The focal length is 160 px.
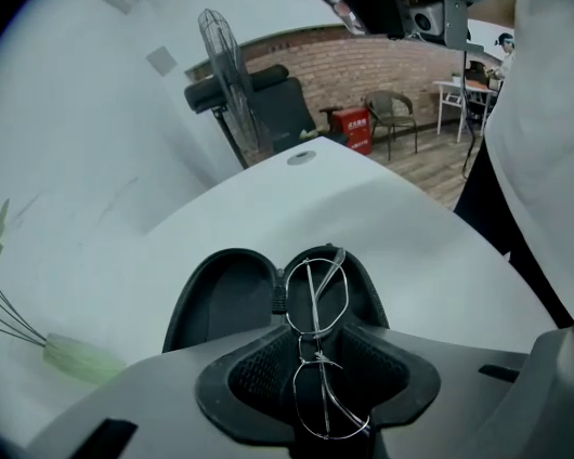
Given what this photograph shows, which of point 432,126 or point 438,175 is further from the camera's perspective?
point 432,126

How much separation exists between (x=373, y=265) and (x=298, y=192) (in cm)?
17.2

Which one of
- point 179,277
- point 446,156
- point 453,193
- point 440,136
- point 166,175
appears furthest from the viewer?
point 440,136

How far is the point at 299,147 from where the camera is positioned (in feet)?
1.326

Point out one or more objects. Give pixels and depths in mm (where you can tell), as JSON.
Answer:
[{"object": "white table", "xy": [320, 212], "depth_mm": 219}, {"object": "glasses case", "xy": [222, 304]}]

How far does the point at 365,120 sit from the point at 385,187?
179.0cm

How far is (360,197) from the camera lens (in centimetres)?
21.2

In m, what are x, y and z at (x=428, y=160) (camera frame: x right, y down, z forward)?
(1.390, -0.743, 1.237)

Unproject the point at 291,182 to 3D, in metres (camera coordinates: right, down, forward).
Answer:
(0.008, -0.087, 0.298)

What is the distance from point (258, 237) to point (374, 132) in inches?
83.77

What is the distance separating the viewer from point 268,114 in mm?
1296

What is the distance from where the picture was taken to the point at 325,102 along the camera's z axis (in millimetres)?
1477

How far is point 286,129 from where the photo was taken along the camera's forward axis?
1.389m

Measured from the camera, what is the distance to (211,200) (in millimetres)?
382

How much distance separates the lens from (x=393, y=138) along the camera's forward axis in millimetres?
1674

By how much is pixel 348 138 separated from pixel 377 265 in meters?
1.462

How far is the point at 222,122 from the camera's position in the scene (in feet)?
2.639

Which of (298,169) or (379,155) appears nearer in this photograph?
(298,169)
